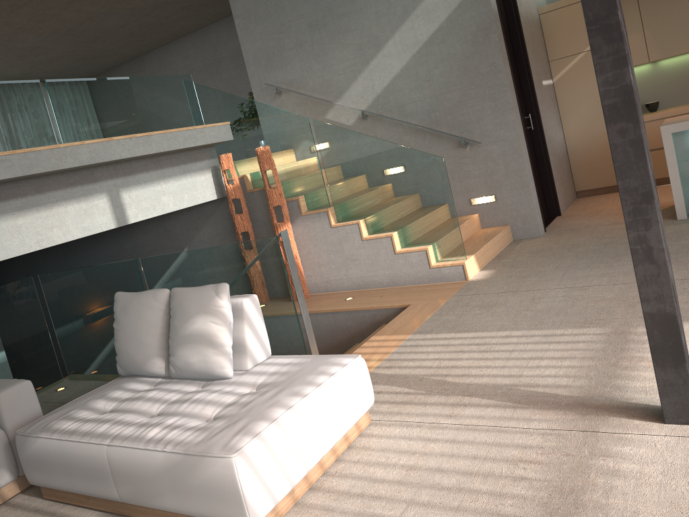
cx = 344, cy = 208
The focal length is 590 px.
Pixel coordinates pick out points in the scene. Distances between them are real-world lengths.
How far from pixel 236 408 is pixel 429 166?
325cm

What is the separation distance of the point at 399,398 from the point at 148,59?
1100 cm

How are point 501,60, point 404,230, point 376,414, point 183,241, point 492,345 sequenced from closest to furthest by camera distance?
point 376,414 < point 492,345 < point 404,230 < point 501,60 < point 183,241

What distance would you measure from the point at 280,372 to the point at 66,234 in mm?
2850

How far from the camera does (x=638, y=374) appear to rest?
290 centimetres

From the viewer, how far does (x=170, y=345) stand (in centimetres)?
328

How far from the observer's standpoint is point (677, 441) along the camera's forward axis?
7.56 ft

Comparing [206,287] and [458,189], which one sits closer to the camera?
[206,287]

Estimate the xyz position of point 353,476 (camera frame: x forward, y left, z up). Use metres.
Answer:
(2.62, -0.04, -1.18)

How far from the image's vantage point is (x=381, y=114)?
697cm

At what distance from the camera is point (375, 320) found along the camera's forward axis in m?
5.25

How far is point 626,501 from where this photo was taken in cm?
205

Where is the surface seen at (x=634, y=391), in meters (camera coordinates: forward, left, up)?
(2.75, -1.34, -0.85)

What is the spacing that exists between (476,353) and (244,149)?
12.1 feet

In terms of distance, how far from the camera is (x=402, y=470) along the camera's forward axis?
2.57 meters

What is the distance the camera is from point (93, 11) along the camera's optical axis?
353 inches

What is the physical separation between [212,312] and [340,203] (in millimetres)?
2949

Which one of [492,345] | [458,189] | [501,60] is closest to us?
[492,345]

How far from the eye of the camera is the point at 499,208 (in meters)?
6.48

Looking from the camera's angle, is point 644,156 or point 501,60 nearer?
point 644,156

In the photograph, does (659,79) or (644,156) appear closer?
(644,156)

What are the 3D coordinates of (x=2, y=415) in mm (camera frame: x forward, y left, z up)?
(3205, 1844, -1116)

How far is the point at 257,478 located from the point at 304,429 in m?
0.33
